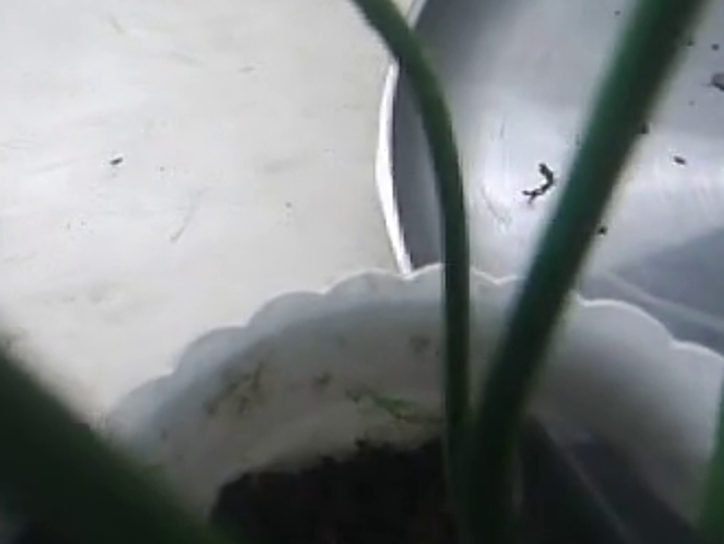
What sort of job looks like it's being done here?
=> Possibly potting or tending a plant
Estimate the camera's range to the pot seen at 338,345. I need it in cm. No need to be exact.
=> About 18 cm
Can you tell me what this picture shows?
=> It shows green stems rising from dark soil in a white scalloped-edge pot, with a shiny metal dish on a pale surface behind it.
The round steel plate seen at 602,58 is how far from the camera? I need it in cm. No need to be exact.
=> About 30 cm
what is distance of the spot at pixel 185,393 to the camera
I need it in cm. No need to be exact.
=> About 18 cm
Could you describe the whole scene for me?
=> Blurry green stems cross the view in front of a white pot with a wavy rim and dark soil inside. Behind it, a silvery metal dish with dark bits scattered in it rests on a pale, scuffed surface. A few dark specks lie on that surface too.
